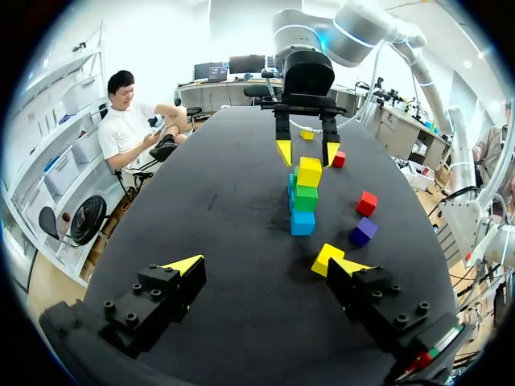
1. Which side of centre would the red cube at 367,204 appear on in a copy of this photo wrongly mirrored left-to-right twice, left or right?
Right
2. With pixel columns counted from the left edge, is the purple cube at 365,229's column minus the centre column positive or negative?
Positive
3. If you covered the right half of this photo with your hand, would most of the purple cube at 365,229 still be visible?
No
